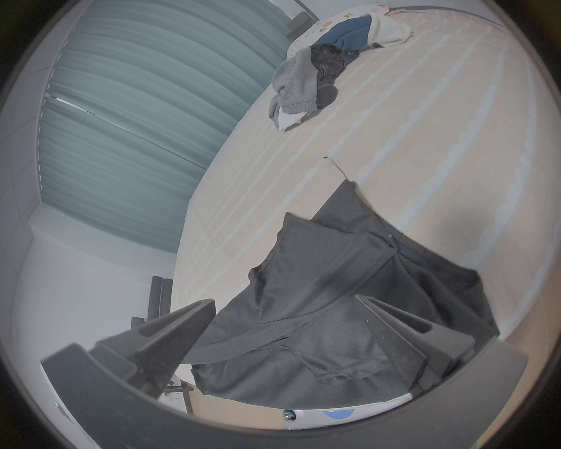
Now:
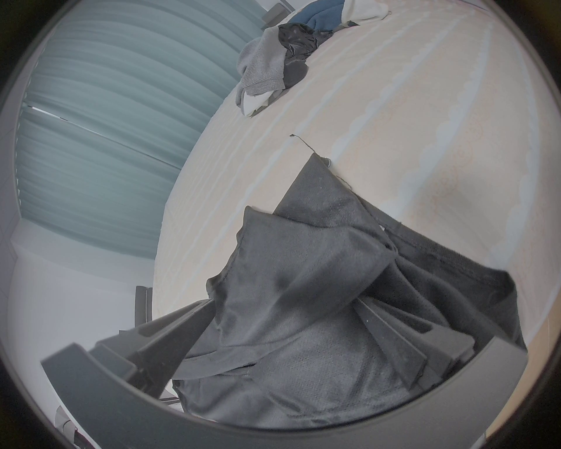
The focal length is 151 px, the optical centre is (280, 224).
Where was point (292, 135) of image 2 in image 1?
[325, 157]
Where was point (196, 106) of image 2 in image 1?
[222, 109]
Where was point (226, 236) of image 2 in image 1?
[264, 235]
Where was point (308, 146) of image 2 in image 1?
[339, 169]
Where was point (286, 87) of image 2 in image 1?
[318, 108]
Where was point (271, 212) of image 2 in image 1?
[309, 219]
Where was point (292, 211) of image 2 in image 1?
[327, 220]
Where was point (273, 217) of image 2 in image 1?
[311, 223]
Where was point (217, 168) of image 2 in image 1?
[252, 174]
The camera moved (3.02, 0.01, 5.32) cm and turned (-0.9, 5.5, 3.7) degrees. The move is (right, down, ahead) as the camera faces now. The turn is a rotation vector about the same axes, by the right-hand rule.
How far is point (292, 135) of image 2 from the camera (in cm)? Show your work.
Match in image 1: (325, 157)
Lens distortion: too large to triangulate
Depth by eye: about 18.6 cm
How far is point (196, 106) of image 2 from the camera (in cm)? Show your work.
Match in image 1: (222, 109)
Lens distortion: too large to triangulate
Depth by eye: about 99.6 cm
